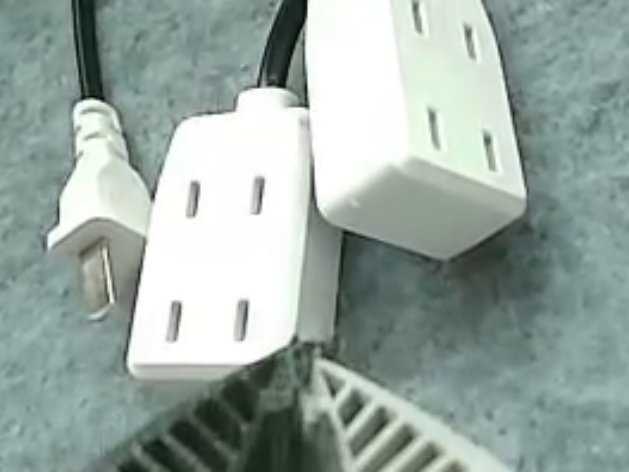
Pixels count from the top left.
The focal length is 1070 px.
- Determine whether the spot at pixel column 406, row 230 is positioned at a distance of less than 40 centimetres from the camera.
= Yes.
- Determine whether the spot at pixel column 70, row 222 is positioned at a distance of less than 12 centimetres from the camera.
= No.
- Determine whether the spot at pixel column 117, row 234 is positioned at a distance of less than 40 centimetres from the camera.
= Yes.
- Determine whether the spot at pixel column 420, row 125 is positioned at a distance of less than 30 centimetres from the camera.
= Yes.
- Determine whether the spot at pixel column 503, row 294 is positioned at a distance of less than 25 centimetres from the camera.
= Yes.
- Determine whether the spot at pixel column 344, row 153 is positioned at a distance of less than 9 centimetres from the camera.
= No.
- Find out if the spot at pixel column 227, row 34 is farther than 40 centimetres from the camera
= No.
